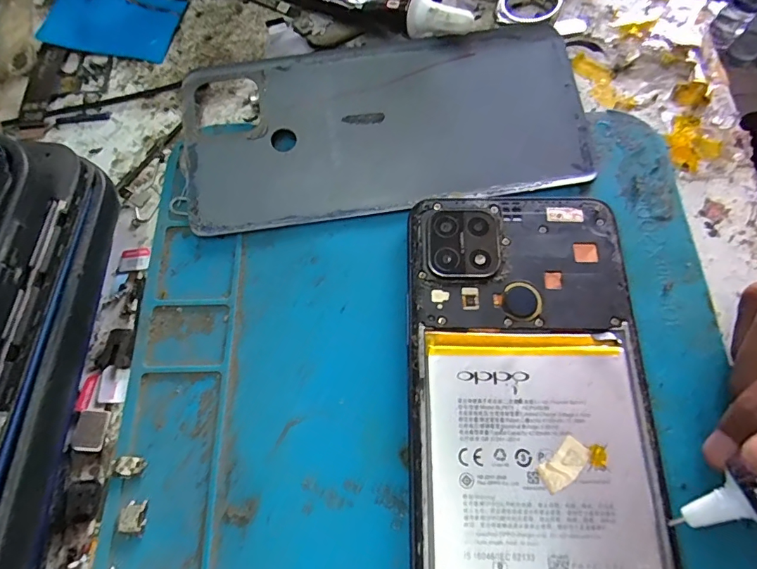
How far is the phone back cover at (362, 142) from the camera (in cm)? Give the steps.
Edges: (180, 156), (580, 99)
Real span ≈ 16.2 cm
Apparent span = sqrt((580 - 180)^2 + (156 - 99)^2) = 404 px
Focal length ≈ 430 px
Distance from the camera = focal length * real span / apparent span = 430 * 16.2 / 404 = 17.2 cm
